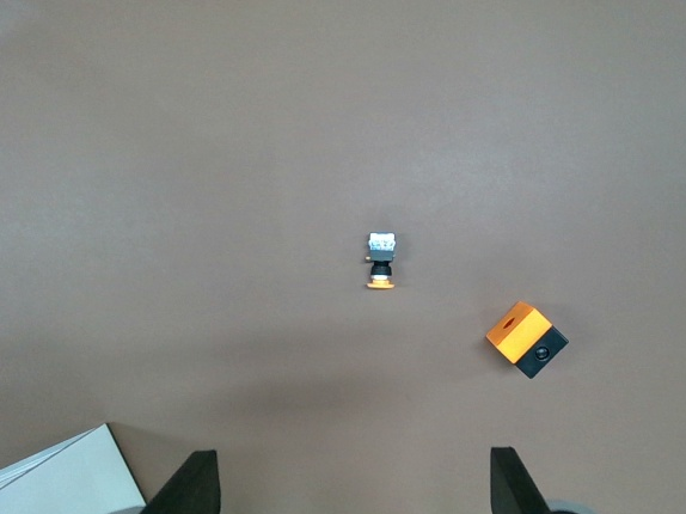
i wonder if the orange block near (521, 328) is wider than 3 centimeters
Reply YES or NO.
YES
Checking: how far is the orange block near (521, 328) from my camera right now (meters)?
around 0.59 meters
